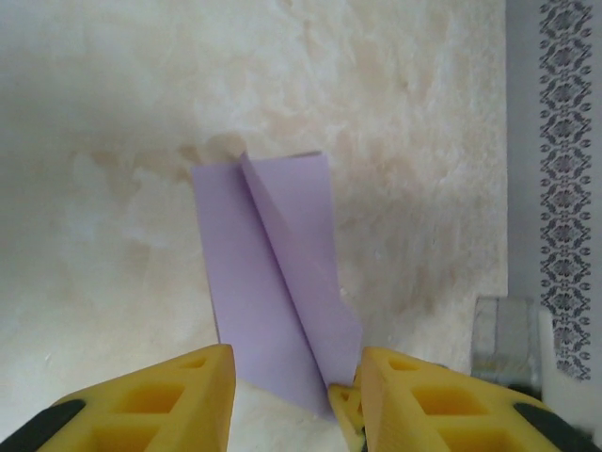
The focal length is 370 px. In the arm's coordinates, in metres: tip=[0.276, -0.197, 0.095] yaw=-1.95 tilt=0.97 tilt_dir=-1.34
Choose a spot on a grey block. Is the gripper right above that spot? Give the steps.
Grey block: pixel (508, 339)
Spot straight below the gripper: (137, 319)
Offset right in the picture ~ 0.096 m
Offset up in the picture ~ -0.007 m
Picture right, in the arm's axes = (cos(yaw), sin(yaw)) = (cos(-1.95), sin(-1.95)) = (-0.370, -0.929)
Picture up, in the arm's axes = (-sin(yaw), cos(yaw)) = (0.929, -0.370)
Move = offset right * picture right + offset up * picture up = 0.096 * (-0.370, -0.929) + (-0.007) * (0.929, -0.370) = (-0.042, -0.087) m
Target = tip + move = (0.276, -0.197) + (-0.042, -0.087) = (0.234, -0.284) m
Distance to move = sqrt((-0.042)**2 + (-0.087)**2) = 0.097 m
Lined up (within 0.02 m)? 0.097 >= 0.02, so no
